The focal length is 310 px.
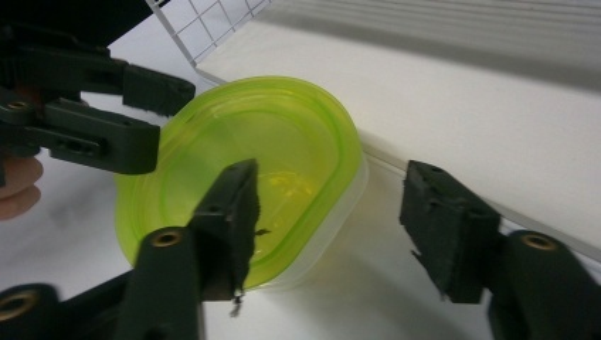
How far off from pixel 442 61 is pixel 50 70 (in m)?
0.222

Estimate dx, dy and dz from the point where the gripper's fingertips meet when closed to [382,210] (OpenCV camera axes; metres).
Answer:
(0.035, 0.013, 0.050)

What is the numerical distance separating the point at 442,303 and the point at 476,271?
0.068 metres

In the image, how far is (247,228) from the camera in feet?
0.281

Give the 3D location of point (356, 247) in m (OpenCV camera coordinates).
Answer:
(0.029, 0.039, 0.156)

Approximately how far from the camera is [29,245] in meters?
0.226

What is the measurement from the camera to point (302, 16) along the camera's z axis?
0.893 ft

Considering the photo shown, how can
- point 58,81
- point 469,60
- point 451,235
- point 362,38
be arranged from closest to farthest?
1. point 451,235
2. point 58,81
3. point 469,60
4. point 362,38

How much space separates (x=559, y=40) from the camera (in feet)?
0.567

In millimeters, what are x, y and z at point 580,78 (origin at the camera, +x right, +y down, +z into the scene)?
(143, -47, 155)

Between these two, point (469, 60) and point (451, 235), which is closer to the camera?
point (451, 235)

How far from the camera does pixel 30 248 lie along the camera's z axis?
8.82 inches

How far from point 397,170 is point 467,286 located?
0.100 m

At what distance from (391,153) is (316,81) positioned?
83 mm

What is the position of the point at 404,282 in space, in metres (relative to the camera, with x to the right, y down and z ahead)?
(0.048, 0.051, 0.140)

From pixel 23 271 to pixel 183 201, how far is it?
0.169 metres

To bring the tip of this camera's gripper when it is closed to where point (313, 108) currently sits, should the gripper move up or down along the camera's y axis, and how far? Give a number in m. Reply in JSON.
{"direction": "up", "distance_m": 0.033}

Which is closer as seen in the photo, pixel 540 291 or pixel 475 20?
pixel 540 291

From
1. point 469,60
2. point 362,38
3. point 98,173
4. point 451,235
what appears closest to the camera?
point 451,235

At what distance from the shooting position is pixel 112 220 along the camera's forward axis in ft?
0.710

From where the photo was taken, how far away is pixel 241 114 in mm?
137

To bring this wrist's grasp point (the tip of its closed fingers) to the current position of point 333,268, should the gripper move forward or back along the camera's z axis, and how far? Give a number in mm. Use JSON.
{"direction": "forward", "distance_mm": 40}

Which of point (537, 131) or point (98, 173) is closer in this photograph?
point (537, 131)

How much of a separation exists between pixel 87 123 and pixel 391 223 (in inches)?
5.56

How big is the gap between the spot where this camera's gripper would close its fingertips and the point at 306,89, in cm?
4.3

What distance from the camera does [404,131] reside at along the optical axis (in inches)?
6.70

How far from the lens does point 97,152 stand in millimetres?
110
